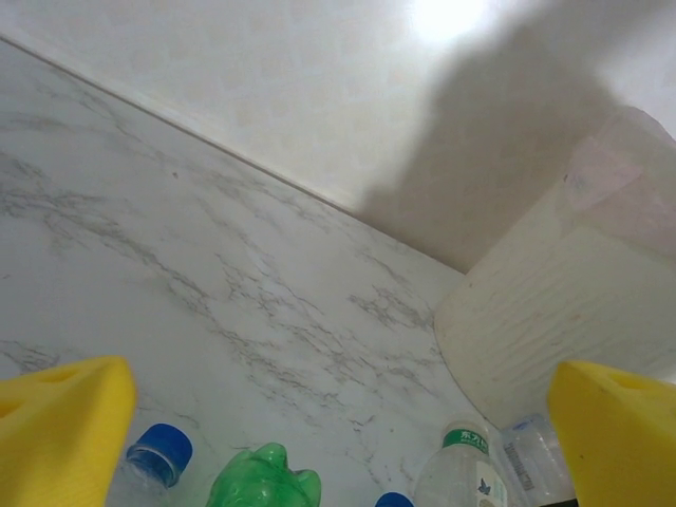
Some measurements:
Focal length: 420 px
Look at the label: is the green bottle to its left or its right in the photo?
left
would the gripper's fingertips end up short of the label after going 29 cm forward? Yes or no?
no
What depth direction, closer to the camera or farther from it, takes the green bottle to the label?
farther
